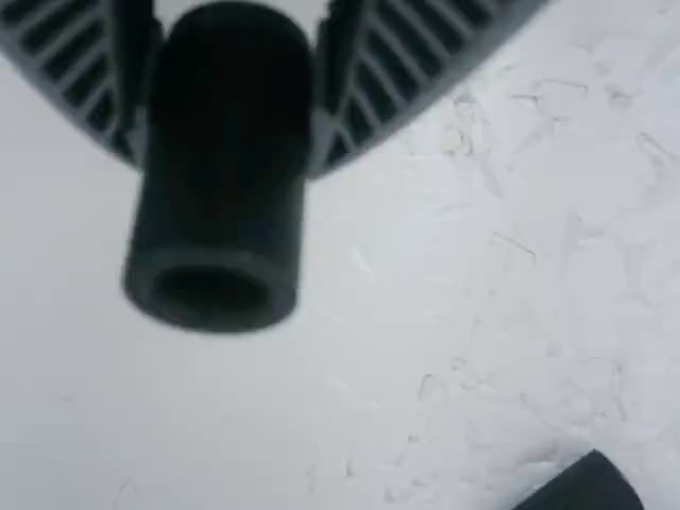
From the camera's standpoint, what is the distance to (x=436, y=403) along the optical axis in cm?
24.0

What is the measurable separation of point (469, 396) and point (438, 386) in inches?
0.63

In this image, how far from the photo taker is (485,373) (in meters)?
0.24

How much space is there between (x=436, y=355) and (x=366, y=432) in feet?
0.17

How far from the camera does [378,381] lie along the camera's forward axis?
0.24m

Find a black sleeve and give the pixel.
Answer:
[217, 213]

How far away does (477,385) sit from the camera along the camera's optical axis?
9.43 inches

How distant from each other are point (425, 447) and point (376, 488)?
1.22 inches

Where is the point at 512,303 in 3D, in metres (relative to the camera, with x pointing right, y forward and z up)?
(0.081, 0.241, -0.024)

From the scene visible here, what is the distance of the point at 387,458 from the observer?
0.24m

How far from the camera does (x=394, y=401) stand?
24.1 cm

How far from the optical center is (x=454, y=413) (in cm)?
23.9

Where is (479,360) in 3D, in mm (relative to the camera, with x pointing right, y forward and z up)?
(64, 240, -53)

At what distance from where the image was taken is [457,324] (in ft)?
0.79

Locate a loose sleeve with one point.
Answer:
(583, 487)
